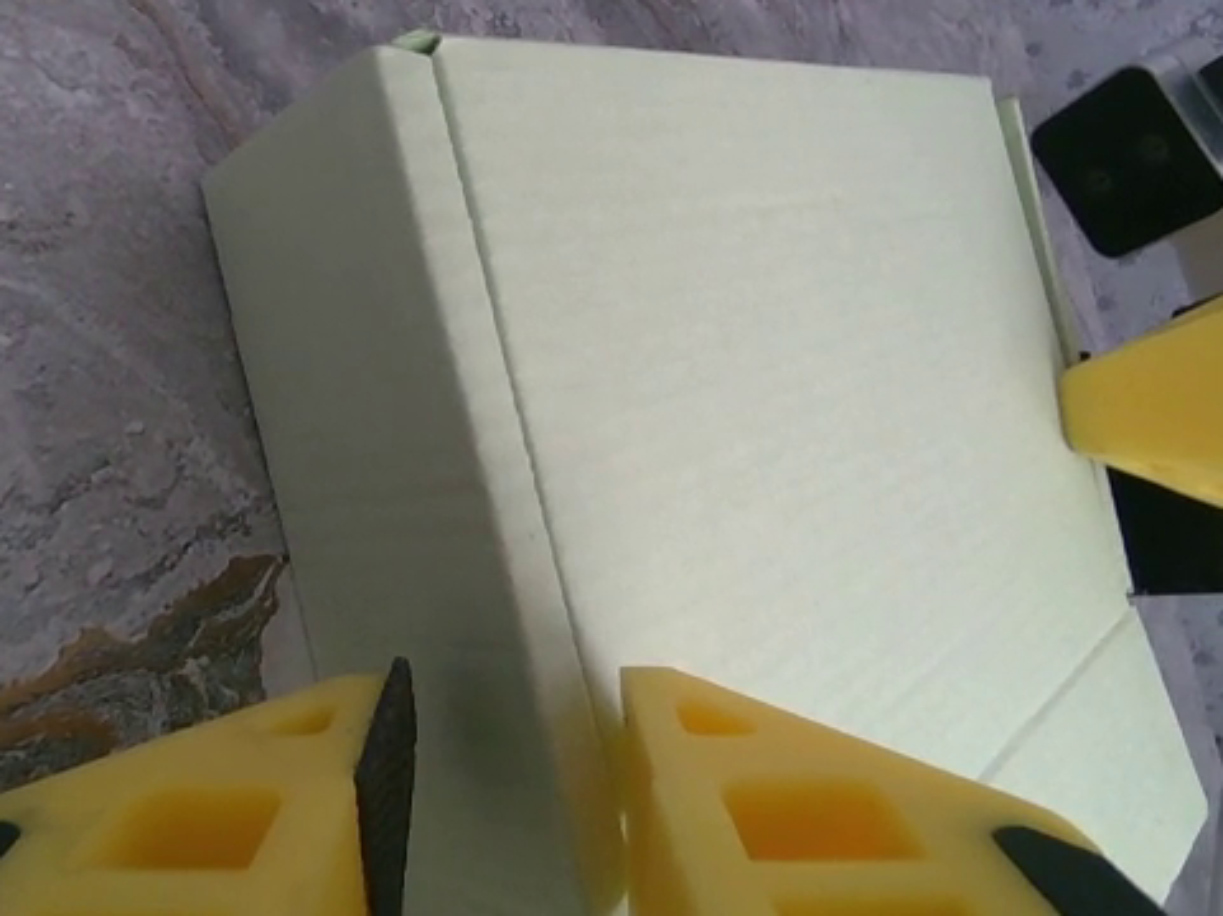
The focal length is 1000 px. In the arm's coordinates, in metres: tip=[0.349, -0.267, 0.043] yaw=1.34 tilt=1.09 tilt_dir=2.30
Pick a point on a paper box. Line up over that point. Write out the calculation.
Paper box: at (652, 357)
Where the gripper would land: (499, 728)
Gap right in the image ≈ 0.013 m
Gap up in the image ≈ 0.038 m
Image right, in the arm's axes = (cos(yaw), sin(yaw)) = (cos(1.34), sin(1.34)) = (0.229, 0.973)
Image up, in the arm's axes = (-sin(yaw), cos(yaw)) = (-0.973, 0.229)
Move = gap right × image right + gap up × image up = 0.013 × (0.229, 0.973) + 0.038 × (-0.973, 0.229) = (-0.034, 0.021) m
New position = tip + move = (0.349, -0.267) + (-0.034, 0.021) = (0.315, -0.246) m
Distance to move = √((-0.034)² + 0.021²) = 0.040 m
Lined up already (within 0.02 m)? 0.040 ≥ 0.02, so no
